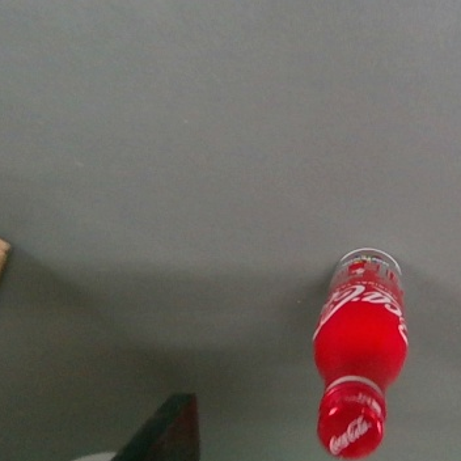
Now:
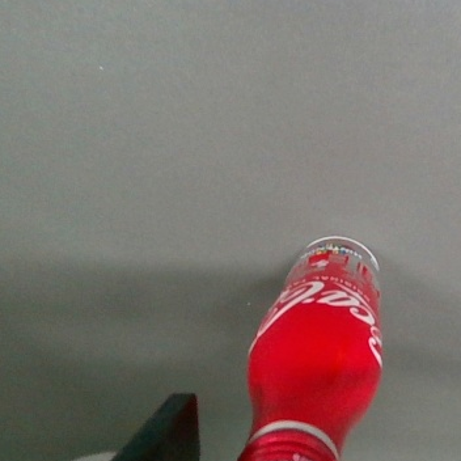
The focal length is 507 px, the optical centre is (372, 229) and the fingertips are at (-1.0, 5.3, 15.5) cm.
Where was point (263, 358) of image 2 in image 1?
[327, 339]
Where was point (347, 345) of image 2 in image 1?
[384, 329]
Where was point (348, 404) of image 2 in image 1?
[390, 367]
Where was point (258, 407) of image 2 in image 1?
[327, 371]
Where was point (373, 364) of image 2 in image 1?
[402, 344]
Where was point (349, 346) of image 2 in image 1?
[385, 330]
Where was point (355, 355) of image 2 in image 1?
[390, 337]
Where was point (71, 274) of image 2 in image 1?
[160, 279]
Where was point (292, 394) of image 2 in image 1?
[350, 361]
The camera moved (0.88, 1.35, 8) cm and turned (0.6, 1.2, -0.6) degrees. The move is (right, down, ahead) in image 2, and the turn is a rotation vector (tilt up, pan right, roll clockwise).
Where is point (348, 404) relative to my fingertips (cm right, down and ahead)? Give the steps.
Same point in image 1: (390, 367)
Lens distortion: small
Corrected for the turn = (390, 367) rotated by (-0.6, -1.2, 0.6) degrees = (378, 373)
Disparity in y = 373 - 404 = -31 px
Pixels from centre = 373 - 229 = 144 px
Depth = (focal length · move down - pixels from centre · move ahead) / disparity = (507 · 1.35 - 144 · 8) / (-31) = (684.45 - 1152) / (-31) = -467.55 / (-31) = 15.1 cm
Right of the camera = (x - centre x) · depth / focal length = (348 - 372) · 15.1 / 507 = -0.7 cm
Down from the camera = (y - centre y) · depth / focal length = (404 - 229) · 15.1 / 507 = 5.2 cm
Offset = (right, down, depth) - fingertips = (-0.7, 5.2, 15.1) - (-1.0, 5.3, 15.5) = (0.3, -0.1, -0.4) cm
Between the fingers? yes
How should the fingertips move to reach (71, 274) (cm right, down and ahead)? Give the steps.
Same point in image 1: (160, 279)
Lens distortion: small
Corrected for the turn = (160, 279) rotated by (-0.6, -1.2, 0.6) degrees = (147, 283)
Disparity in x = 147 - 71 = 76 px
Pixels from centre = 147 - 372 = -225 px
Depth = (focal length · move right - pixels from centre · move ahead) / disparity = (507 · 0.88 - (-225) · 8) / 76 = (446.16 - (-1800)) / 76 = 2246.16 / 76 = 29.6 cm
Right of the camera ≈ -17.8 cm
Down from the camera ≈ 2.6 cm
Offset = (right, down, depth) - fingertips = (-17.8, 2.6, 29.6) - (-1.0, 5.3, 15.5) = (-16.8, -2.7, 14.1) cm
Between the fingers? no
